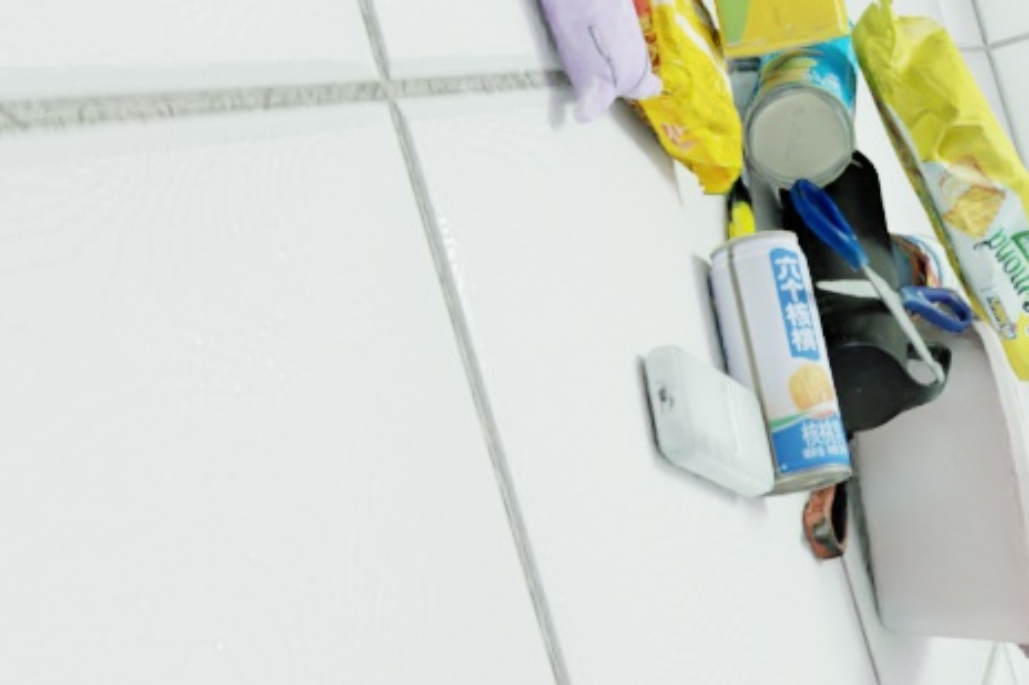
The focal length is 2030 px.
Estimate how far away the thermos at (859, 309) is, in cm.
124.0
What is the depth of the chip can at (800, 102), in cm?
132.6
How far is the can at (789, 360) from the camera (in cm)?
108.8
